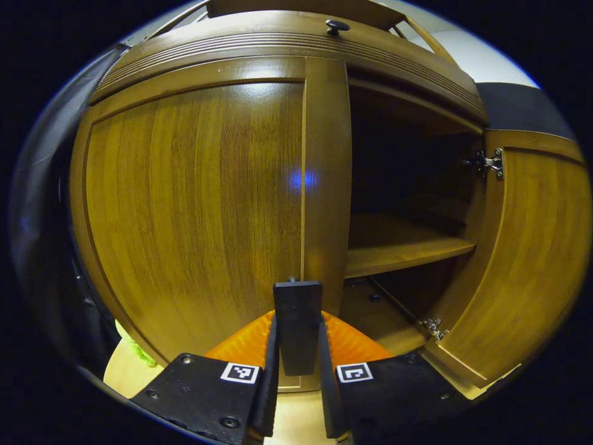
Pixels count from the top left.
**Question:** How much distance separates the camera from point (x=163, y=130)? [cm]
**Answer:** 10.1

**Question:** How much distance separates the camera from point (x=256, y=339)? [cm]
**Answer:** 9.5

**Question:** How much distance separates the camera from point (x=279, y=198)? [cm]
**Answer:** 13.1

